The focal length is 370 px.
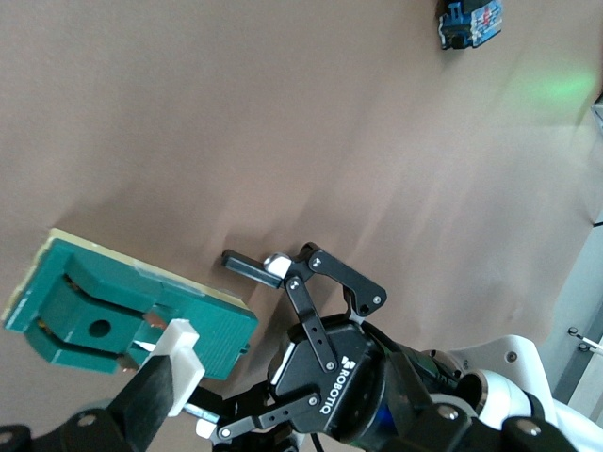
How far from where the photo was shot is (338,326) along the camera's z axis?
0.223 metres

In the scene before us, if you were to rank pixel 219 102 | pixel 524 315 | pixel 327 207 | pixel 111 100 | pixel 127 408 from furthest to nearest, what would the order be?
pixel 524 315 > pixel 327 207 > pixel 219 102 > pixel 111 100 > pixel 127 408

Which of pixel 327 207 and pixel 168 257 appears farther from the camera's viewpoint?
pixel 327 207

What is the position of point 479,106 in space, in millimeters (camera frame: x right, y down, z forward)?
(160, -110, 330)

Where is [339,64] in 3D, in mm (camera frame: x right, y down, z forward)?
(23, -107, 237)

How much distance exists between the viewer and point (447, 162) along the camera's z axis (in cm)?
32.7

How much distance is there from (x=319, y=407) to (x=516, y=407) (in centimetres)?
12.4

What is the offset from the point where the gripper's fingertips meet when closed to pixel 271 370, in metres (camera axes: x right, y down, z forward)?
(-0.009, 0.028, 0.058)

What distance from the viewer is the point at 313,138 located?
0.796 ft

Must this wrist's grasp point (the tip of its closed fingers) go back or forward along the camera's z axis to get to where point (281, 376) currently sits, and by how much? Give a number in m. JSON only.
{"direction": "forward", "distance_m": 0.051}

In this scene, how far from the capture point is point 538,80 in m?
0.373

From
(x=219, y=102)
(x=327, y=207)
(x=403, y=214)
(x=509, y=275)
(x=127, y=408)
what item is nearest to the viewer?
(x=127, y=408)

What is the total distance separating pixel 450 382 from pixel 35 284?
0.822 feet

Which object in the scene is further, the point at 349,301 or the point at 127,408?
the point at 349,301

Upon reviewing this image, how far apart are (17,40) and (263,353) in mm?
228

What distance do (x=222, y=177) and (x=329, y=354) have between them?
123mm

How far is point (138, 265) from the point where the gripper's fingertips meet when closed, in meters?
0.090

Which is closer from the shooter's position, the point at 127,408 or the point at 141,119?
the point at 127,408

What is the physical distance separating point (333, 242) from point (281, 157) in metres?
0.080

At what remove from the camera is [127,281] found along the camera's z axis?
0.164 metres

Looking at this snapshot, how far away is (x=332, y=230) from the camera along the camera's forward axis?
274 mm

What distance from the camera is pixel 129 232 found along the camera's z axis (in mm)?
195

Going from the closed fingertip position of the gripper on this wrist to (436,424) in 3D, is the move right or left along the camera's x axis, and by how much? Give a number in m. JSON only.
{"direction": "right", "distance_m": 0.047}

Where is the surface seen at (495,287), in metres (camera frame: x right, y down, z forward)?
(0.236, 0.074, 0.447)

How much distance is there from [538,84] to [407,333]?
0.292 metres

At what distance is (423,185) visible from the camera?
318mm

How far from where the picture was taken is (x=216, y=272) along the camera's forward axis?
0.758ft
